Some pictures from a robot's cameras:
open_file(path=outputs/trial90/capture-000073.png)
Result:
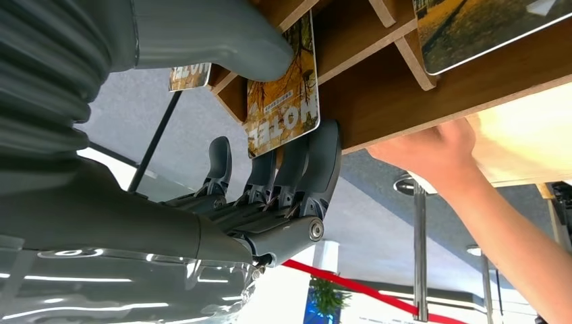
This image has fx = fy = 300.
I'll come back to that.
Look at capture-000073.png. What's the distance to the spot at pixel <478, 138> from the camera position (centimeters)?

The distance between the lens and the spot at pixel <478, 138> is 37.5 cm.

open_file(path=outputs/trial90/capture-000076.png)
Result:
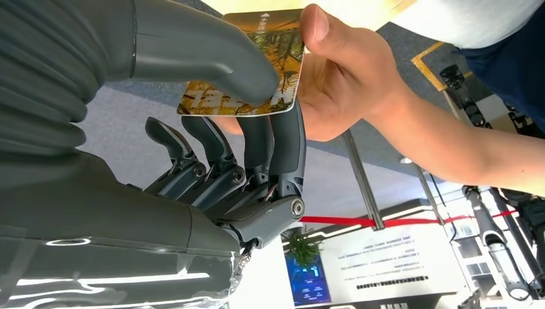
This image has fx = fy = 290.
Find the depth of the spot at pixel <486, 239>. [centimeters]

The depth of the spot at pixel <486, 239> is 149.6 cm.

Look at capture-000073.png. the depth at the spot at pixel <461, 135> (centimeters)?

The spot at pixel <461, 135> lies at roughly 32.6 cm from the camera.

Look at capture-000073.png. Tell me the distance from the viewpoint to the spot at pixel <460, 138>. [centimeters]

The z-distance from the camera to the spot at pixel <460, 138> is 32.8 cm.

